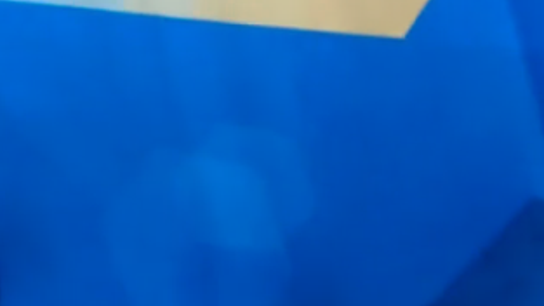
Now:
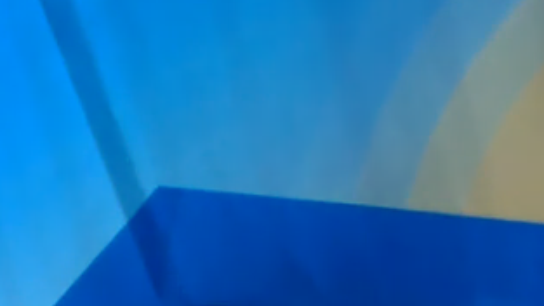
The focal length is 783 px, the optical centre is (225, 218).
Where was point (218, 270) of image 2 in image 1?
out of view
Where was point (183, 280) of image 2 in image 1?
out of view
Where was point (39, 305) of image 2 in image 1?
out of view
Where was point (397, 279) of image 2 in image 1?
[115, 105]
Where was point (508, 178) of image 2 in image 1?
out of view
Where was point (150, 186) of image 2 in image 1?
out of view
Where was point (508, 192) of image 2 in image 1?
out of view
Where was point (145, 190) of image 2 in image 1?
out of view
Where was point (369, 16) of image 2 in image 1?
out of view
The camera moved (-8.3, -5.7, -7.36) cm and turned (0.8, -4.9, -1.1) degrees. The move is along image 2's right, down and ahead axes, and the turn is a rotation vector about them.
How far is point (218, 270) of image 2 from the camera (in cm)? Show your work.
In image 1: out of view, so can't triangulate
Estimated depth ≈ 32.6 cm
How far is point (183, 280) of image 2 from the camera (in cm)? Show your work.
In image 1: out of view, so can't triangulate
Estimated depth ≈ 32.7 cm
